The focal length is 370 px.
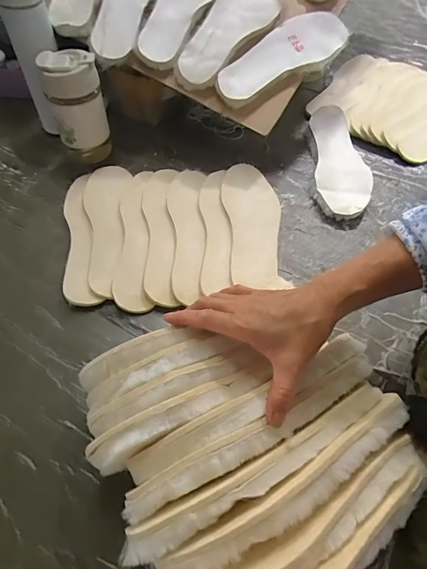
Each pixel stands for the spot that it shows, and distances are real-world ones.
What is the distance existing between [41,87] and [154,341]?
1.349 ft

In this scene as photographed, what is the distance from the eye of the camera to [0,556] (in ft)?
1.063

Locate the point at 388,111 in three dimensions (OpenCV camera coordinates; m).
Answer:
(0.322, -0.319, 0.689)

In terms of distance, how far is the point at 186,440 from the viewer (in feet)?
1.016

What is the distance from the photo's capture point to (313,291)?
336mm

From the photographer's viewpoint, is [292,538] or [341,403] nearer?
[292,538]

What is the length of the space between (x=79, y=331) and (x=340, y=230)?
0.391 metres

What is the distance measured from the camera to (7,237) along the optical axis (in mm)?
539

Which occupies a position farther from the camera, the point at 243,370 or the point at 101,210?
the point at 101,210

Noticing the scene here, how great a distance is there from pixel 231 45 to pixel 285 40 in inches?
4.03

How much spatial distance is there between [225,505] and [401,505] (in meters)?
0.145

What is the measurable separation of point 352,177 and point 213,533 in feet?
1.779

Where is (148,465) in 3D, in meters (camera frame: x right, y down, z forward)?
(-0.055, 0.153, 0.316)

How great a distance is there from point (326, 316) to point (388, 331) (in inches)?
7.44

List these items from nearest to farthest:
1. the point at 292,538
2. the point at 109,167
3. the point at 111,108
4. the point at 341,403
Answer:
the point at 292,538 → the point at 341,403 → the point at 109,167 → the point at 111,108

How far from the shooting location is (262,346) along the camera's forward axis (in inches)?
12.97

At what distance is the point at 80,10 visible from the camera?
599 millimetres

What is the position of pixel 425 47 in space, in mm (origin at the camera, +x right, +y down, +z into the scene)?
(501, -561, 884)

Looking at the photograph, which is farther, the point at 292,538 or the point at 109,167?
the point at 109,167

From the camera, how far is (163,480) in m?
0.295

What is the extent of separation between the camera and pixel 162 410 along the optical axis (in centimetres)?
31.7

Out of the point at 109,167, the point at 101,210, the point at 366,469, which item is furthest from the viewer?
the point at 109,167

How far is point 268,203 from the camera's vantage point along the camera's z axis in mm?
583
